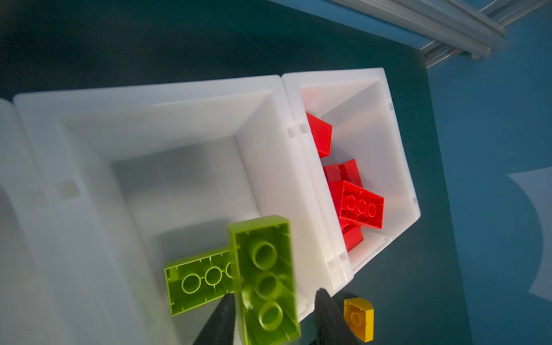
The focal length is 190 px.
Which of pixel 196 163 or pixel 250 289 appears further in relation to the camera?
pixel 196 163

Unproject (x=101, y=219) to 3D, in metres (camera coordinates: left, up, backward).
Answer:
(0.074, -0.016, -0.083)

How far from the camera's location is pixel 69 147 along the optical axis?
0.255 ft

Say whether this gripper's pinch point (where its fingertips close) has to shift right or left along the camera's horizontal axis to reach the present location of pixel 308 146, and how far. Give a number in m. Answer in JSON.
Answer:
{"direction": "right", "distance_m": 0.023}

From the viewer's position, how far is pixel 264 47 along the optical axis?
20.5cm

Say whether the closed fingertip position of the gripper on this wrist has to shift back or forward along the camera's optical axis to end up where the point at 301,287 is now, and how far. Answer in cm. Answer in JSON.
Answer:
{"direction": "forward", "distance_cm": 6.0}

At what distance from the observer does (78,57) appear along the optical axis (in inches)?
5.24

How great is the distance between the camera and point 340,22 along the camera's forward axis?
266mm

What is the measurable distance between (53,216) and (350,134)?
0.223 m

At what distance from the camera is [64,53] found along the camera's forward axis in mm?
130

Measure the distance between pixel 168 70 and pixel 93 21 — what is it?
0.052 metres

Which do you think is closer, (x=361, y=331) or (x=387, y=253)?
(x=361, y=331)

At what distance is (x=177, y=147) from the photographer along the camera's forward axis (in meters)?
0.155

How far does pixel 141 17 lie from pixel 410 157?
0.389m

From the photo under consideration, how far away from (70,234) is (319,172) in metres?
0.123

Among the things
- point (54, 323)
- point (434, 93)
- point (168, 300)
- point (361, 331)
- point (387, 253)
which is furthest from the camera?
point (434, 93)

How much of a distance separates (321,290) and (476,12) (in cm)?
45.4

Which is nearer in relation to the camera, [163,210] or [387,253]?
[163,210]

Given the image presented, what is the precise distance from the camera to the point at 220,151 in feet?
0.564

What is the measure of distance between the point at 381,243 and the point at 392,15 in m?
0.262

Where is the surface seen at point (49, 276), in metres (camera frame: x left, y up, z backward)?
(0.078, -0.031, -0.067)

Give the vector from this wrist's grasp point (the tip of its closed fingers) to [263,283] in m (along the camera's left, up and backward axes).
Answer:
(0.005, 0.006, 0.005)

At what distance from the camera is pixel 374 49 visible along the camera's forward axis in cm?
30.1

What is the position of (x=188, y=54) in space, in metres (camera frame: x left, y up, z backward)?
(0.074, 0.102, -0.168)

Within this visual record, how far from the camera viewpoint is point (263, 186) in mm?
165

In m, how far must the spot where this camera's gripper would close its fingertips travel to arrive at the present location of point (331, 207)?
0.061

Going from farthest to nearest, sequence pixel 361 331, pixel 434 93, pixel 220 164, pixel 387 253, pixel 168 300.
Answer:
pixel 434 93
pixel 387 253
pixel 361 331
pixel 220 164
pixel 168 300
